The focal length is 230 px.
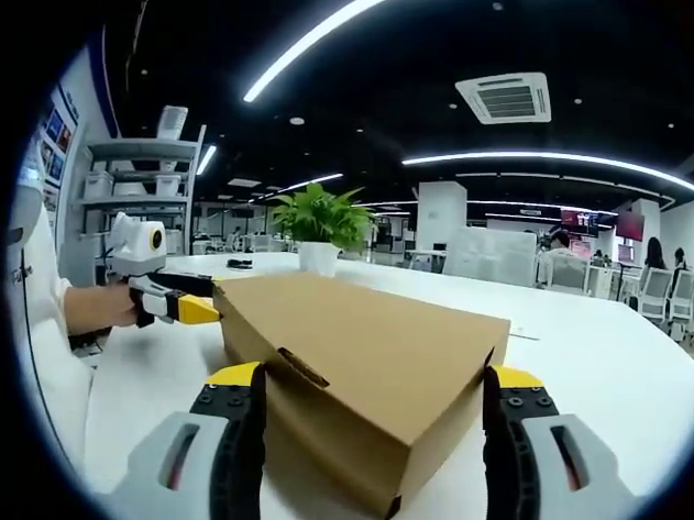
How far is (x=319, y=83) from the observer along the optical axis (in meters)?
2.062

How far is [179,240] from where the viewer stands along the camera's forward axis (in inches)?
72.59

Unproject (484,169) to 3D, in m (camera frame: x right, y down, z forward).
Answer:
(2.715, -1.845, 3.796)

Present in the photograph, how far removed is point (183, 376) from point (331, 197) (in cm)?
70.2

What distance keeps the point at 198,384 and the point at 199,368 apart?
34mm

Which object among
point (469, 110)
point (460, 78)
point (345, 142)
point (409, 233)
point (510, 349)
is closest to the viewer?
point (510, 349)

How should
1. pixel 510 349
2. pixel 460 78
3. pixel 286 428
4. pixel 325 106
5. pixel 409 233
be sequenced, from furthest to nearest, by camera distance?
1. pixel 409 233
2. pixel 325 106
3. pixel 460 78
4. pixel 510 349
5. pixel 286 428

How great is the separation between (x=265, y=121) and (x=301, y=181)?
2.355m

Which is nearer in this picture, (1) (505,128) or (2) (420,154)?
(1) (505,128)

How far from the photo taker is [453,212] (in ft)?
14.510

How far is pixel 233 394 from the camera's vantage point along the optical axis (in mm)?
75

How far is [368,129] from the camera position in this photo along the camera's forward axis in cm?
305.9

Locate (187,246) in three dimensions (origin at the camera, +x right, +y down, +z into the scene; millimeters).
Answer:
(-1502, -131, 1793)

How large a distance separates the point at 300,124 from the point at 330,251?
10.163 ft

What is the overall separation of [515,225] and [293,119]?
517.5 centimetres

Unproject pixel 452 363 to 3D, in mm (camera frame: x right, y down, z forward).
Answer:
(51, 50, 96)

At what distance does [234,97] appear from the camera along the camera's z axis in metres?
2.152

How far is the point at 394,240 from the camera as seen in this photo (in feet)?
16.649

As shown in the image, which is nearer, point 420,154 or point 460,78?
point 460,78

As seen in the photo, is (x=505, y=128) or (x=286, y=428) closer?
(x=286, y=428)

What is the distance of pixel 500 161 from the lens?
3.262m

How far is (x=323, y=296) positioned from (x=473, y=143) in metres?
3.741

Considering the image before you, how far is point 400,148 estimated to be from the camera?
3.561 metres
